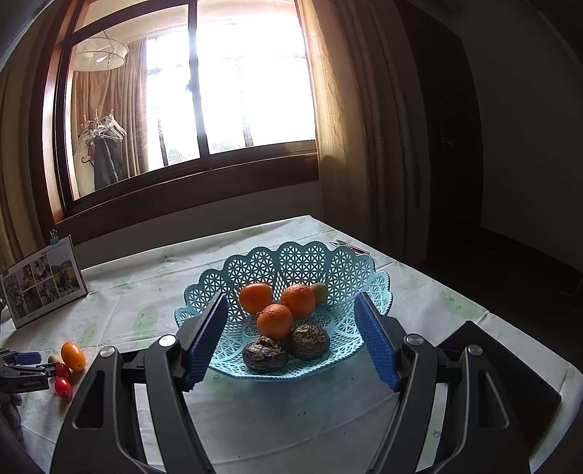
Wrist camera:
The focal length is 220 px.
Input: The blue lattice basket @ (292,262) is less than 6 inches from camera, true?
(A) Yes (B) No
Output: B
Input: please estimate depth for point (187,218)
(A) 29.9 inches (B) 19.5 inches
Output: A
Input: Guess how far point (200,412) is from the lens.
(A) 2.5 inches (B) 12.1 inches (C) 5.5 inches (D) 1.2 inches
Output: C
